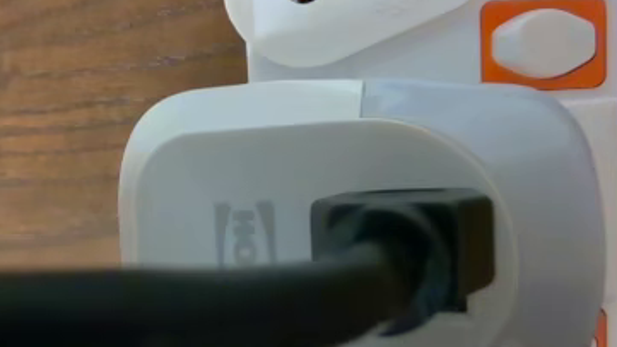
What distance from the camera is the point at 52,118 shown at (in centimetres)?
14.5

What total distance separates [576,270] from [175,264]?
0.168ft

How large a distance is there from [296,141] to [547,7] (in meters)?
0.054

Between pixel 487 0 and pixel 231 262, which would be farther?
pixel 487 0

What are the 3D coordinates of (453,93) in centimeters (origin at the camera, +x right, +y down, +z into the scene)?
(1.8, -1.0, 7.6)

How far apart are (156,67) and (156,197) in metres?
0.070

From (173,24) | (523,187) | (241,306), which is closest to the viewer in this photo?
(241,306)

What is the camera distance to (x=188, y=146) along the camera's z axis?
0.076m

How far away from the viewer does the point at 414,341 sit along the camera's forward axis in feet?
0.230

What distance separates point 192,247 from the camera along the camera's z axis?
3.00 inches

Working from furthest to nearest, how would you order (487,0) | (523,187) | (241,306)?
(487,0) → (523,187) → (241,306)

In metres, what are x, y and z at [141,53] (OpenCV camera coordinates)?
(-0.043, -0.030, 0.139)

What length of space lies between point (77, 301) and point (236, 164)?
0.040 meters

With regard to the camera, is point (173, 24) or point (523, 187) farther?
point (173, 24)

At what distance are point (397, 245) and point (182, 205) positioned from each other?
3.4cm

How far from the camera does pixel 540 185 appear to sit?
70 millimetres

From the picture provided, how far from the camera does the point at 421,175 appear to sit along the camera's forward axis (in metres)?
0.069

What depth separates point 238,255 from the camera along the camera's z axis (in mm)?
75

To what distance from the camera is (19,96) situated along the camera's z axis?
0.482 feet

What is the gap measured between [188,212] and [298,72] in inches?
1.55

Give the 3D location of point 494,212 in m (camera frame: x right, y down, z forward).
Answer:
(0.021, 0.005, 0.066)

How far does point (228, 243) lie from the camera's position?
7.5 centimetres
